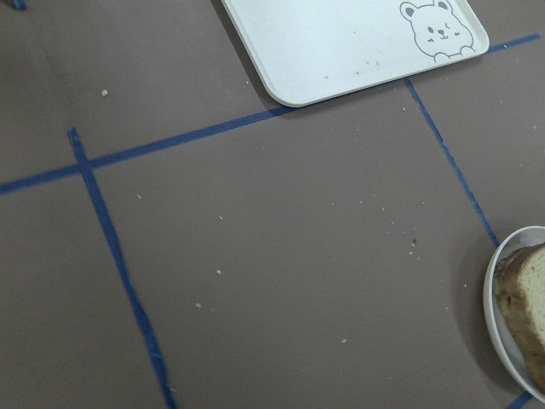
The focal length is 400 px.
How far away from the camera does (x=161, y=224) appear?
1.161 ft

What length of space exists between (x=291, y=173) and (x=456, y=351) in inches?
9.95

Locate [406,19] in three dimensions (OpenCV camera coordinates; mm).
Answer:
(181, -254, 536)

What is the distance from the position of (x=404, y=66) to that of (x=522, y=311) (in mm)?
317

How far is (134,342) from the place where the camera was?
1.047 ft

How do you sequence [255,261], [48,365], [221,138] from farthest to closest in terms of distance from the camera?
[221,138] → [255,261] → [48,365]

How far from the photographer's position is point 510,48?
1.978 feet

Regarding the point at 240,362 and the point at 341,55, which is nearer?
the point at 240,362

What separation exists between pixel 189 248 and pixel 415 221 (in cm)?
25.4

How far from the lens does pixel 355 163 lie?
443 mm

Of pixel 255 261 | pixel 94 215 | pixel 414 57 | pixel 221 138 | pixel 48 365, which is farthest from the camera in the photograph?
pixel 414 57

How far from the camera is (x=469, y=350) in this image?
1.372 ft

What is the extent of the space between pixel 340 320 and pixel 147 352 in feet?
0.58

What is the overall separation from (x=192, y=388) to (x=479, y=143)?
1.479 feet

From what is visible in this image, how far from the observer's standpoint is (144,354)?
0.32m

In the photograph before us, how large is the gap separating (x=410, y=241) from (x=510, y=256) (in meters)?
0.12

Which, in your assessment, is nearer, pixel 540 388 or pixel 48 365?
pixel 48 365

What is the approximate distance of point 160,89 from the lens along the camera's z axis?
39.2 centimetres

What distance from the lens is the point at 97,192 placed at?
344mm

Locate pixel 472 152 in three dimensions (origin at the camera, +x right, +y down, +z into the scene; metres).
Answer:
(0.256, -0.070, 0.508)

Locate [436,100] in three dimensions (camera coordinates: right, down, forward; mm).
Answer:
(212, -138, 514)

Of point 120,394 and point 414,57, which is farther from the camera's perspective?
point 414,57

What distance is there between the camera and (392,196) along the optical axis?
17.53 inches
